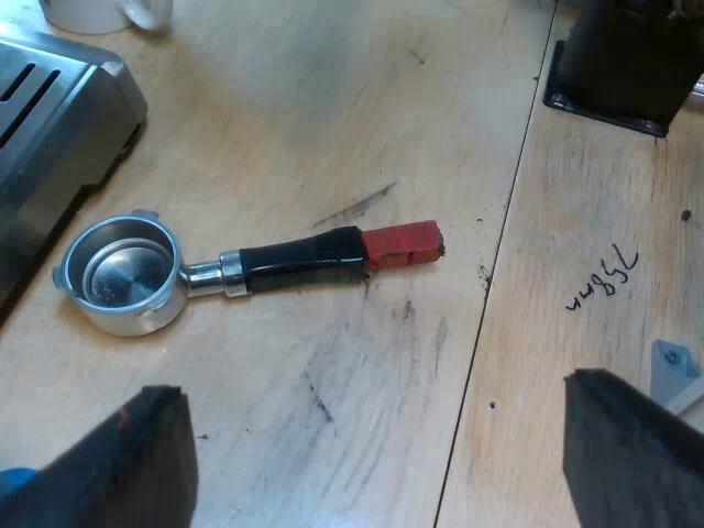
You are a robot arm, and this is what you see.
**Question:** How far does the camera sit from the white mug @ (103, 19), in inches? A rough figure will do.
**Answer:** Approximately 19in.

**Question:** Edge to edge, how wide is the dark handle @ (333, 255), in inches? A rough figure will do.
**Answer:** Approximately 1in.

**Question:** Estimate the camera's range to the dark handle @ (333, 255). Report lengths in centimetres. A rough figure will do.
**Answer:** Approximately 38cm.

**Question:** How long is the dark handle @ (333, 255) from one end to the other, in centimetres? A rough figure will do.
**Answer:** Approximately 7cm.

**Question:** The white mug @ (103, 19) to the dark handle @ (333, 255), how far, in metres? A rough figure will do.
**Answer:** Approximately 0.27m.

